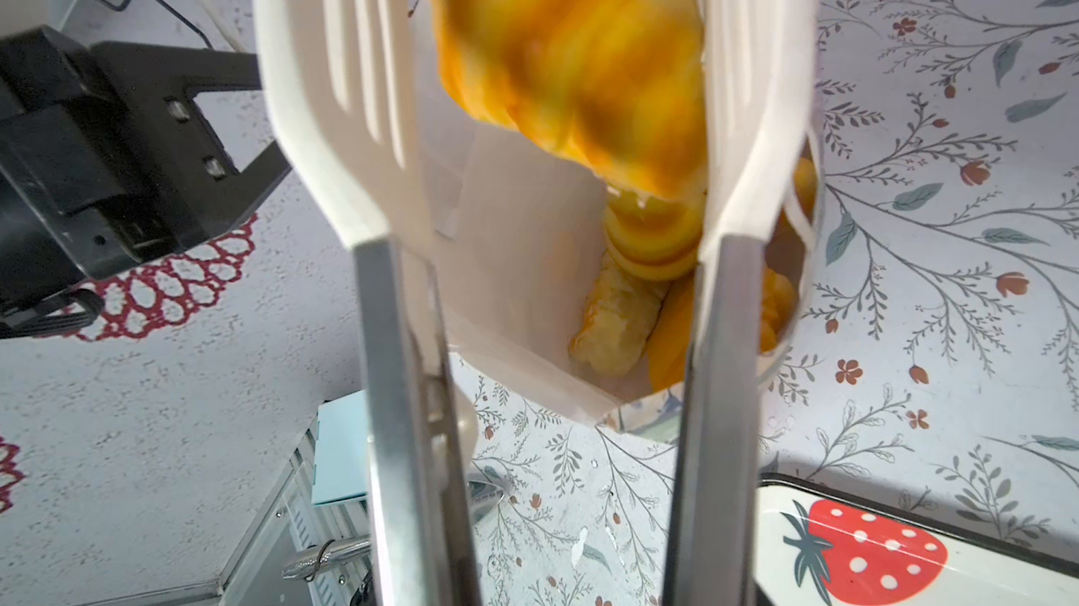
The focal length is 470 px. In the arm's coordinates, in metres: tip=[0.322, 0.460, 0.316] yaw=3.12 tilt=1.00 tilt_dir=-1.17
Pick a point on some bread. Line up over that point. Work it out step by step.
Bread: pixel (611, 317)
Going straight down, the gripper lands at: (795, 514)
Gap right in the picture ≈ -0.067 m
Gap up in the picture ≈ 0.106 m
Picture right, in the arm's axes = (cos(yaw), sin(yaw)) = (cos(3.12), sin(3.12)) = (-1.000, 0.022)
Picture up, in the arm's axes = (-sin(yaw), cos(yaw)) = (-0.022, -1.000)
Move = gap right × picture right + gap up × picture up = -0.067 × (-1.000, 0.022) + 0.106 × (-0.022, -1.000) = (0.065, -0.107) m
Target = tip + move = (0.322, 0.460) + (0.065, -0.107) = (0.387, 0.353) m
Length of the move = √(0.065² + (-0.107)²) = 0.125 m
Lined up before the move (within 0.02 m)? 0.125 ≥ 0.02, so no
